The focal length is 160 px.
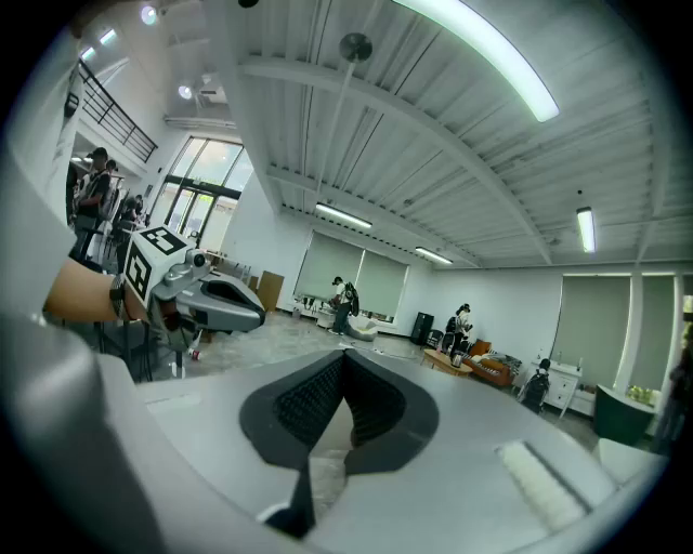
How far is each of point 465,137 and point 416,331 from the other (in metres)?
5.433

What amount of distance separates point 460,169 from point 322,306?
15.455 ft

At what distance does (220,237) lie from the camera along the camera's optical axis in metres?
4.326

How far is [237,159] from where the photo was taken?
446.2cm

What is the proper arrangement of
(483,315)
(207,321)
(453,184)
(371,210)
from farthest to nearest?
(483,315)
(371,210)
(453,184)
(207,321)

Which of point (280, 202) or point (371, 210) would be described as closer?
point (371, 210)

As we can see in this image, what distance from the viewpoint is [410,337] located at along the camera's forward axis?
5.387 m

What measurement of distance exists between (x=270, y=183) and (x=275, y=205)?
103.4 cm

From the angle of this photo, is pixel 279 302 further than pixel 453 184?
Yes

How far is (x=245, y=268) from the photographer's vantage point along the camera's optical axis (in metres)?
3.852

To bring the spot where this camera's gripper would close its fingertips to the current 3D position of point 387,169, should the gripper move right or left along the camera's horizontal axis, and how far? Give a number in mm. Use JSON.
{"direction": "right", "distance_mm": 588}

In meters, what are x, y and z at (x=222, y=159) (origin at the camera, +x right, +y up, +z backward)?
(-4.420, 4.012, -4.350)

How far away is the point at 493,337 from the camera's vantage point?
311.0 cm

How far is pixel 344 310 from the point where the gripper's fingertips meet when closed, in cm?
416.7

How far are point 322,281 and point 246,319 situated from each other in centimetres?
498.6

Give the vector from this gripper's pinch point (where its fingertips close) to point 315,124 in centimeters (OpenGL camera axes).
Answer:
(-35.7, 182.4, -146.4)

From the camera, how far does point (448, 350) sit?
2736 mm

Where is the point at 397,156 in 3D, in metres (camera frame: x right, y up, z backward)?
(0.651, 1.438, -1.749)

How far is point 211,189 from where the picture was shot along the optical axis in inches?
166.42

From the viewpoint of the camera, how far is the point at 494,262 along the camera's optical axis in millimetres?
3474

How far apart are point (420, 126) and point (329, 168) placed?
5.328 ft

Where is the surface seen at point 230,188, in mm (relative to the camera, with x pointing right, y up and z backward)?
(-3812, 2722, -4398)

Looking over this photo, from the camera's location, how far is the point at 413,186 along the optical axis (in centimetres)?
222.0

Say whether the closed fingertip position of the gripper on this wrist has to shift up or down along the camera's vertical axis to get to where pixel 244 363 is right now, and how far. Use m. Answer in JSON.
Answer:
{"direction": "down", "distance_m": 1.098}

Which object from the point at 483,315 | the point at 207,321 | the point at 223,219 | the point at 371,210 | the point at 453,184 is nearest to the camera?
the point at 207,321

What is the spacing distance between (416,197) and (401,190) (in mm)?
284
